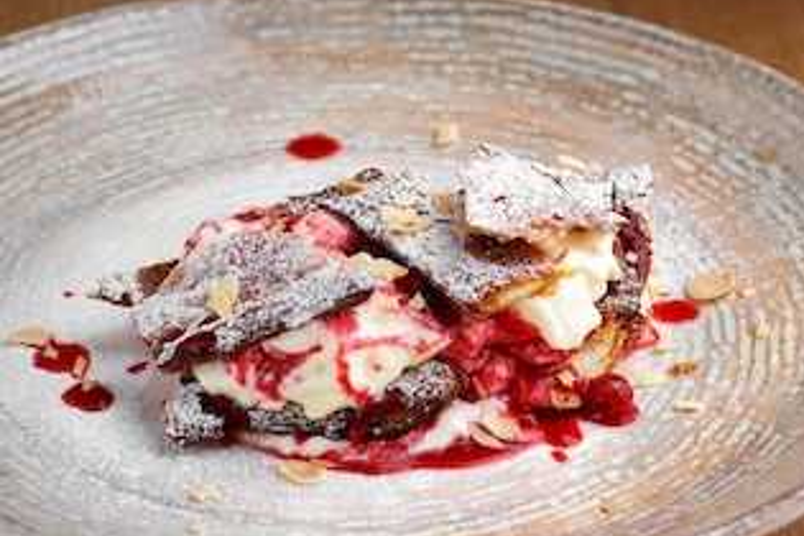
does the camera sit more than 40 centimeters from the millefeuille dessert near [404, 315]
yes

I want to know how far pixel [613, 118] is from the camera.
about 98.8 centimeters

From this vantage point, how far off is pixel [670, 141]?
about 98.0 centimeters

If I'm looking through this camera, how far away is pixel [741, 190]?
about 95.6 centimeters

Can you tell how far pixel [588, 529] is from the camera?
about 82.0 centimeters

